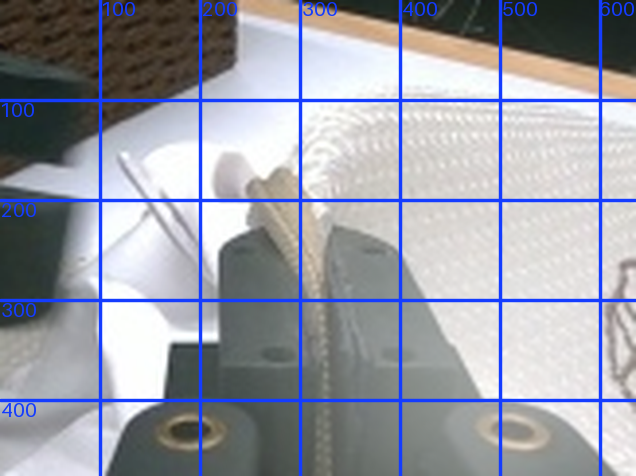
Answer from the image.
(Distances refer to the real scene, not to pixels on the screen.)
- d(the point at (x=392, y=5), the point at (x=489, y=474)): 65.4 inches
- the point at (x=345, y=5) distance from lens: 63.3 inches
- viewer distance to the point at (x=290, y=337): 3.2 inches
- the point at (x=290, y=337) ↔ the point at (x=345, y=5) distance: 62.5 inches
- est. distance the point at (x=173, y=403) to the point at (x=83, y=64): 13.8 inches
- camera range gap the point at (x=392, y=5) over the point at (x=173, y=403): 62.3 inches
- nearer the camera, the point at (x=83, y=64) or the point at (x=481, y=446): The point at (x=481, y=446)
